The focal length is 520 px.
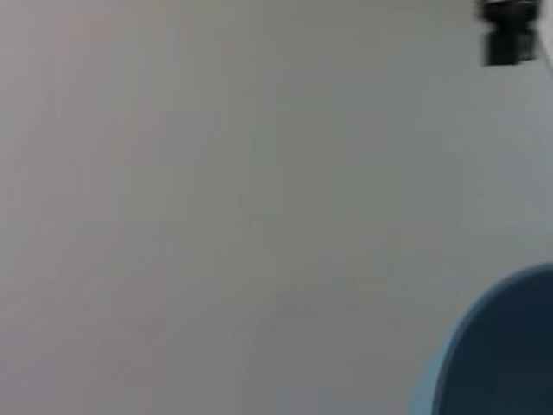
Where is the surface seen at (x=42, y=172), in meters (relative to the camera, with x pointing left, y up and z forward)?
(0.230, 0.038, 0.537)

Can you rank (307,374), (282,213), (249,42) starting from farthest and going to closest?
(249,42)
(282,213)
(307,374)

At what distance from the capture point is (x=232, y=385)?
0.427 meters

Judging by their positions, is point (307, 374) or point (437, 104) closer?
point (307, 374)

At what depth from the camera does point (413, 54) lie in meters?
0.669

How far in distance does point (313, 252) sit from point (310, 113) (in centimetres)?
18.7

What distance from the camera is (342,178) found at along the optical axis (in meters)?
0.554

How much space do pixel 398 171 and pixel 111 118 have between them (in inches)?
12.67

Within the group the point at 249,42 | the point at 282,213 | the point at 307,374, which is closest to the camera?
the point at 307,374

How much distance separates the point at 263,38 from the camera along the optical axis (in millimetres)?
680

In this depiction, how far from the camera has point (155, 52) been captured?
0.645 m

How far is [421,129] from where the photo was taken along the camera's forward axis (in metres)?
0.594

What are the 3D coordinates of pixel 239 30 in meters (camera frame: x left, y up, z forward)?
(0.040, 0.232, 0.685)

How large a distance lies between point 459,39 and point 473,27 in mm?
34

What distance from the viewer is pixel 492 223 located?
0.519 metres

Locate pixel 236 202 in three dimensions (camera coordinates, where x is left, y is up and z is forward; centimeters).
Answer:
(3.5, 0.7, 53.4)

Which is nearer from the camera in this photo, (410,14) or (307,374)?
(307,374)

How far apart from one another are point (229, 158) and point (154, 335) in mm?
210

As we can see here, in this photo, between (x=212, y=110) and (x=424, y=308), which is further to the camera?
(x=212, y=110)

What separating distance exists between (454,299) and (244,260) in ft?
0.631

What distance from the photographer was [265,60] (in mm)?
663

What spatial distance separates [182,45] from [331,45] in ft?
0.619

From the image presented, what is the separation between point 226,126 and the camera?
0.598m
